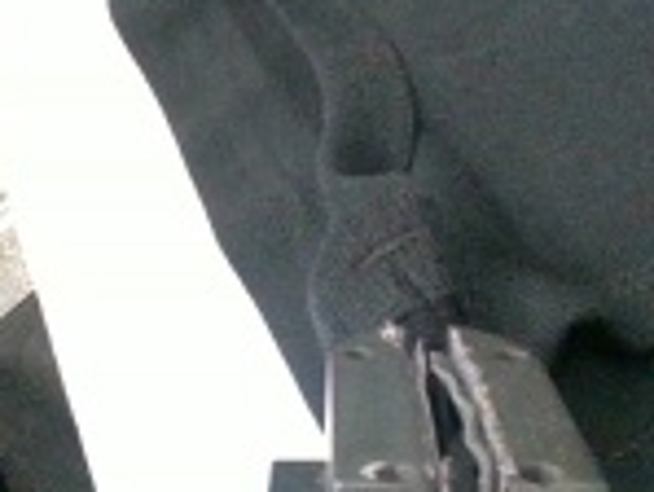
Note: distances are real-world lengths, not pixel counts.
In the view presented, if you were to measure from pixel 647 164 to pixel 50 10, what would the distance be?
7.46 inches

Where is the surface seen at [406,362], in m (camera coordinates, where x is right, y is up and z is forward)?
(0.009, -0.013, 0.104)

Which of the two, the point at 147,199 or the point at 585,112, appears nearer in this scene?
the point at 585,112

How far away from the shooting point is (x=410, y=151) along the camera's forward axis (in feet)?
0.594

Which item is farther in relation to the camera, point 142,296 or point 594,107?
point 142,296

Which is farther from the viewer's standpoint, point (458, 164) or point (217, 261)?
point (217, 261)

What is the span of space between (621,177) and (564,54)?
29mm

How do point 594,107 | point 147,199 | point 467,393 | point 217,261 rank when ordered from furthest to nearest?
point 147,199
point 217,261
point 594,107
point 467,393

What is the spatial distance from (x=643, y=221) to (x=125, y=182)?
12.6cm

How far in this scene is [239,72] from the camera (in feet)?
0.719

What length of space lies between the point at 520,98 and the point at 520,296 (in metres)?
0.045

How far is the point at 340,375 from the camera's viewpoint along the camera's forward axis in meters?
0.098

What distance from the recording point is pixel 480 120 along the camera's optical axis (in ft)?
0.590

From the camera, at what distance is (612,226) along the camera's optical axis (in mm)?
155

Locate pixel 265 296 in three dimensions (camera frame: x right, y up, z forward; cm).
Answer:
(-1.2, -1.0, 18.5)

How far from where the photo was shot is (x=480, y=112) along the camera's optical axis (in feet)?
0.593

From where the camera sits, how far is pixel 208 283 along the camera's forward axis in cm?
20.0

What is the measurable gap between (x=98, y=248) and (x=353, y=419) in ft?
0.483

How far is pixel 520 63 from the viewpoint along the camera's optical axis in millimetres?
181

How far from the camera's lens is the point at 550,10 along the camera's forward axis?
0.183 meters

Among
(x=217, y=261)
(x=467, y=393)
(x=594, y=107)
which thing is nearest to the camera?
(x=467, y=393)

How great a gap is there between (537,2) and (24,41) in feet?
0.529

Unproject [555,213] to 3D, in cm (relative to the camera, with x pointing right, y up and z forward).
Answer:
(3.9, 0.5, 16.4)
